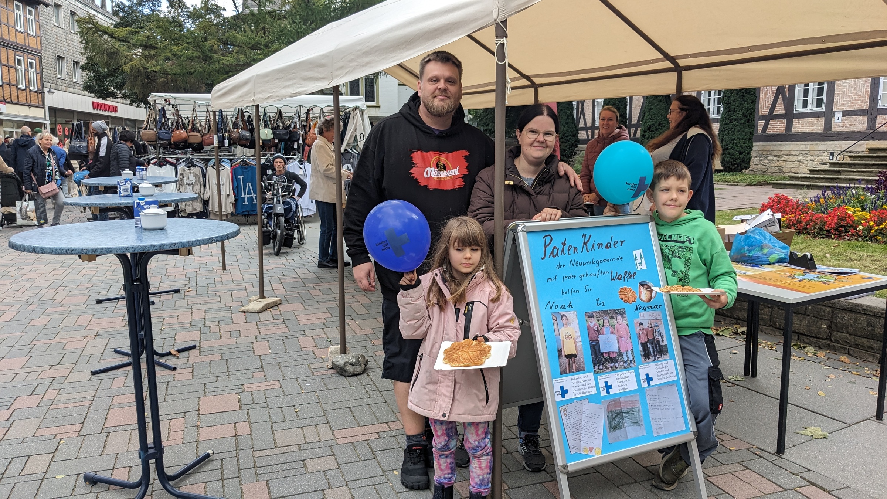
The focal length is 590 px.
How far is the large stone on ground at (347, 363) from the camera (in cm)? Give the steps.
Edge pixels: (331, 365), (367, 363)
Actual size ≈ 26.0 cm
Apparent size = √((367 - 331)² + (365 - 363)²) = 36 px
Depth = focal length × actual size / apparent size = 590 × 26.0 / 36 = 426.1 cm
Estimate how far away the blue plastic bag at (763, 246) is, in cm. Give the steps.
Edge pixels: (732, 243), (789, 249)
Actual size ≈ 38.4 cm
Apparent size = √((789 - 732)² + (249 - 243)²) = 57 px
Depth = focal length × actual size / apparent size = 590 × 38.4 / 57 = 397.5 cm
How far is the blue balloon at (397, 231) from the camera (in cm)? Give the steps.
Edge pixels: (397, 199), (397, 272)
Actual size ≈ 27.6 cm
Apparent size = 272 - 199 = 73 px
Depth = focal length × actual size / apparent size = 590 × 27.6 / 73 = 223.1 cm
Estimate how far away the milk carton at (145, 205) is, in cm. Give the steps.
Edge pixels: (157, 200), (135, 225)
Actual size ≈ 18.0 cm
Apparent size = √((157 - 135)² + (225 - 200)²) = 33 px
Depth = focal length × actual size / apparent size = 590 × 18.0 / 33 = 321.8 cm
